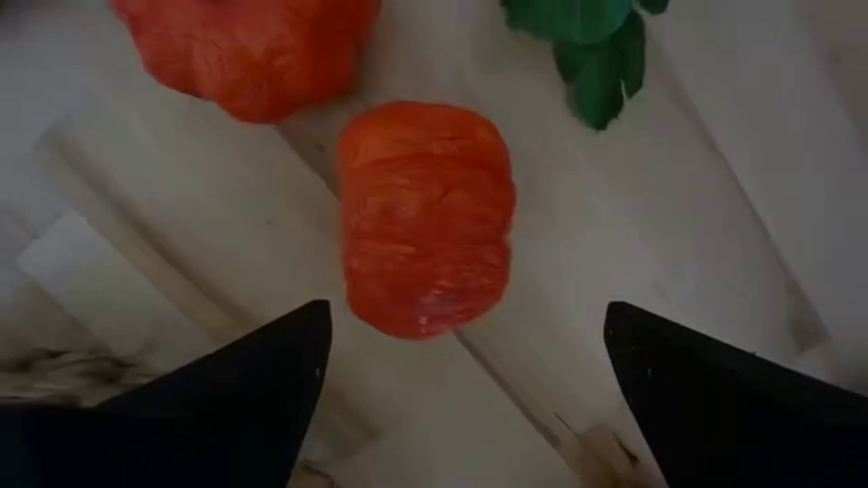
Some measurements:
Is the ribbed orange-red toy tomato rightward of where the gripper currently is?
no

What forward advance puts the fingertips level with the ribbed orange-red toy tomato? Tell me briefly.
The ribbed orange-red toy tomato: 0.020 m.

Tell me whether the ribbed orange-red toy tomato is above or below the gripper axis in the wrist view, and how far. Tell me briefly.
0.022 m up in the tool frame.

